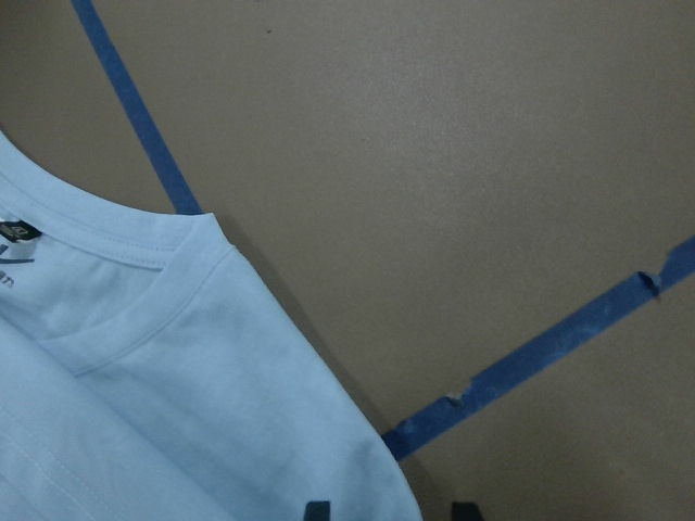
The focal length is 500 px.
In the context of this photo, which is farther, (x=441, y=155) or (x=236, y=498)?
(x=441, y=155)

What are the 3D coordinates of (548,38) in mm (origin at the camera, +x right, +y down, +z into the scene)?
(83, -91, 208)

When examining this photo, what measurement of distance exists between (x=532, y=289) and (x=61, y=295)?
0.196 m

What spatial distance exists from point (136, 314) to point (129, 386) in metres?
0.030

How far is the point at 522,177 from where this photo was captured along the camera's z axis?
0.629ft

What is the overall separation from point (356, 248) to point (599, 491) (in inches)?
4.54

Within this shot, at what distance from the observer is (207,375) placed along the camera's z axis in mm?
195

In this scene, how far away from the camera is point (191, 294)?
0.679 feet

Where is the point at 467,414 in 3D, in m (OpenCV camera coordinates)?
(0.040, 0.053, 0.171)

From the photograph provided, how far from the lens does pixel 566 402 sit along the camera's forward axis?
165mm

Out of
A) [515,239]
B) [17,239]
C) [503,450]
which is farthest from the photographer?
[17,239]

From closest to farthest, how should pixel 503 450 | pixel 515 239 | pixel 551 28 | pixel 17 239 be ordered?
pixel 503 450, pixel 515 239, pixel 551 28, pixel 17 239

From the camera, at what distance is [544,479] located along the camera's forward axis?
16.0 cm

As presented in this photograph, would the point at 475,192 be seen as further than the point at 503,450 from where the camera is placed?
Yes

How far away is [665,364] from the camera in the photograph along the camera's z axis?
162 mm

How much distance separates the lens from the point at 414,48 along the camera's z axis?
22.1cm

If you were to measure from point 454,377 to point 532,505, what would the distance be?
4.6 cm

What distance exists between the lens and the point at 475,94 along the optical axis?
20.7cm

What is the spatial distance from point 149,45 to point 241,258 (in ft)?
0.436

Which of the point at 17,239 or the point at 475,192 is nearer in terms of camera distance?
the point at 475,192

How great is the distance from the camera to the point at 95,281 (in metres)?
0.219

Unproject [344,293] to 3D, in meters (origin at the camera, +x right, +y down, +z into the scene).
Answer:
(-0.002, 0.013, 0.193)

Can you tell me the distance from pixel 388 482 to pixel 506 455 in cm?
4.0
